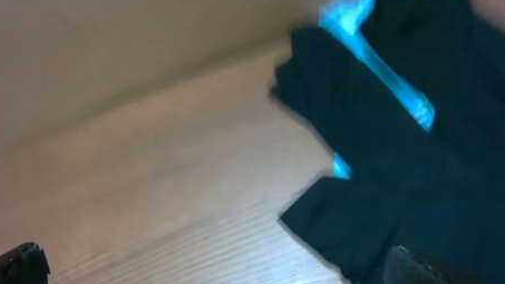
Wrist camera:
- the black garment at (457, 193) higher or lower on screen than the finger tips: Higher.
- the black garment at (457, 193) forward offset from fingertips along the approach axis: 29.0 centimetres.
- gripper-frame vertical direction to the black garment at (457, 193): Down.
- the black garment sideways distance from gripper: Right: 28.8 centimetres.
